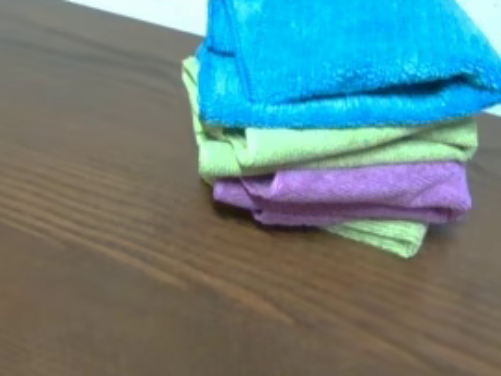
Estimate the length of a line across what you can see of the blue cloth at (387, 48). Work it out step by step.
Physical size ≈ 15.9 cm
Edge pixels: (201, 48), (490, 48)
Size in pixels = 490 - 201 = 289 px
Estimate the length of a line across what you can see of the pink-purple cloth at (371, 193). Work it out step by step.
Physical size ≈ 15.0 cm
Edge pixels: (214, 198), (468, 190)
Size in pixels = sqrt((468 - 214)^2 + (198 - 190)^2) = 254 px
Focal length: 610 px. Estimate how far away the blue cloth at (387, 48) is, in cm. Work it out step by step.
Depth = focal length * physical size / size in pixels = 610 * 15.9 / 289 = 33.6 cm
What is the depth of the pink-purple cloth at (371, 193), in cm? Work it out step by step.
Depth = focal length * physical size / size in pixels = 610 * 15.0 / 254 = 36.0 cm
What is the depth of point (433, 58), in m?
0.31
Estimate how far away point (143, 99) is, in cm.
50.2
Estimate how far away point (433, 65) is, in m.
0.31
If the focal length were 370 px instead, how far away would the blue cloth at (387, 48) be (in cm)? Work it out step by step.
Depth = focal length * physical size / size in pixels = 370 * 15.9 / 289 = 20.4 cm
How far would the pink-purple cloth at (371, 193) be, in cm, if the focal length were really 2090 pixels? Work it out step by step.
Depth = focal length * physical size / size in pixels = 2090 * 15.0 / 254 = 123.4 cm
